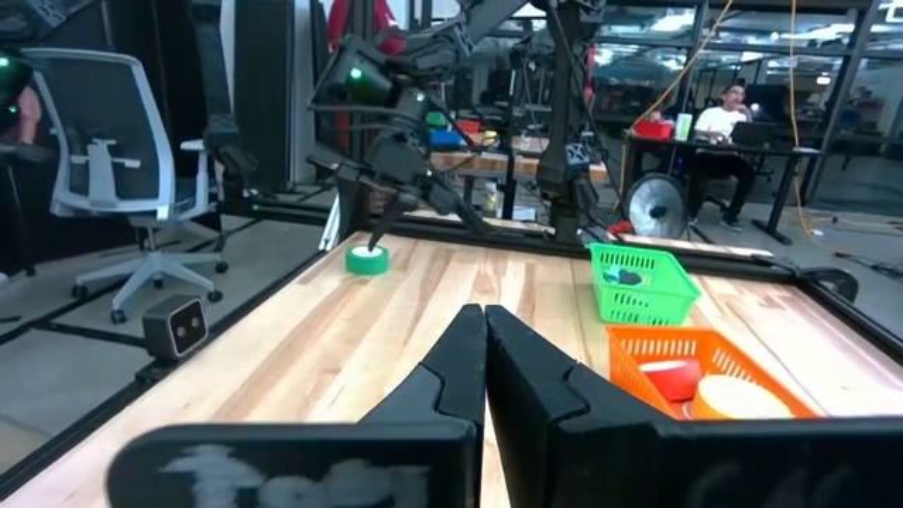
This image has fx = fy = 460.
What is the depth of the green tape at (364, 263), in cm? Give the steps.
True size ≈ 5.8 cm
Edges: (346, 260), (388, 260)
Size in pixels = 388 − 346 = 42 px
Depth = focal length × true size ÷ size in pixels = 460 × 5.8 ÷ 42 = 63.5 cm
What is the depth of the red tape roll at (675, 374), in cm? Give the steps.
True size ≈ 3.4 cm
Edges: (669, 360), (674, 401)
Size in pixels = √((674 − 669)² + (401 − 360)²) = 41 px
Depth = focal length × true size ÷ size in pixels = 460 × 3.4 ÷ 41 = 38.1 cm
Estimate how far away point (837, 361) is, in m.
0.502
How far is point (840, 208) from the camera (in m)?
3.718
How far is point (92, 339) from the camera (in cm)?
187.2
